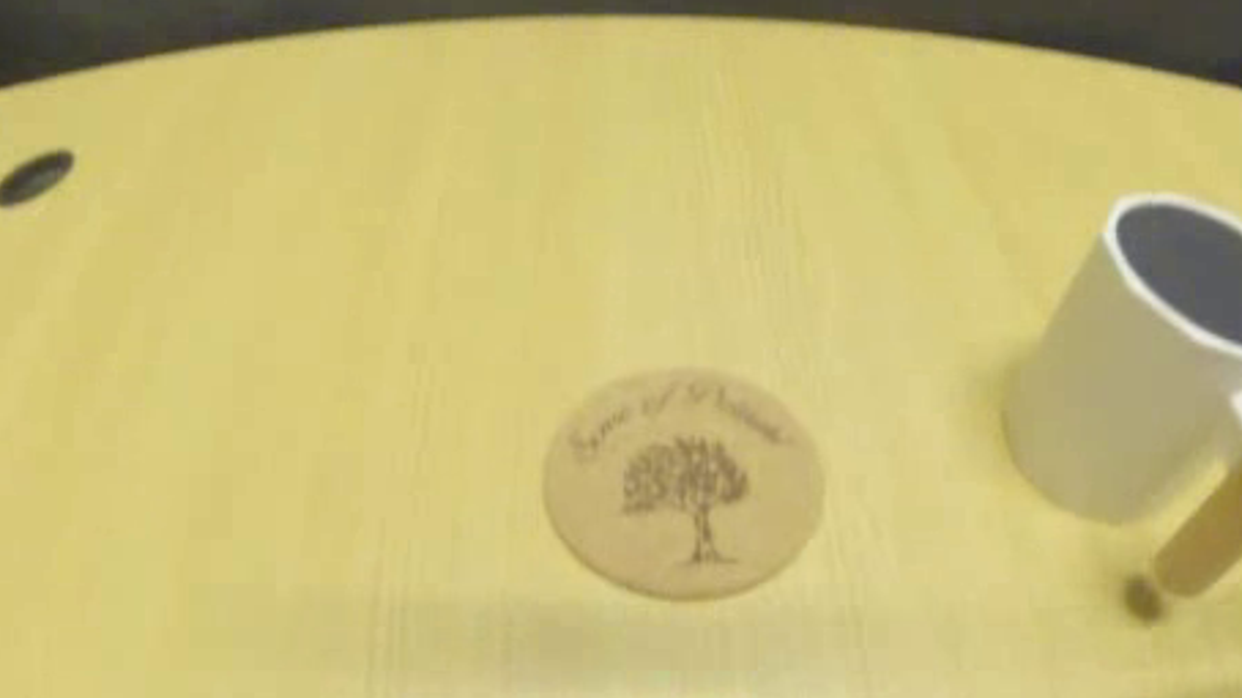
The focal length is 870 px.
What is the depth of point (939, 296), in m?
0.40
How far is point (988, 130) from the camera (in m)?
0.51
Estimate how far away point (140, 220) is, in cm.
40.5
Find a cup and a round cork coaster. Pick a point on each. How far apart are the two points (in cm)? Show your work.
Cup: pixel (1183, 329), depth ~ 23.3 cm
Round cork coaster: pixel (682, 466), depth ~ 31.9 cm
Gap in the image plane ~ 15.9 cm
Depth gap = 31.9 - 23.3 = 8.6 cm
Straight-line distance = sqrt(gap in the image plane**2 + depth gap**2) = sqrt(15.9**2 + 8.6**2) = 18.1 cm
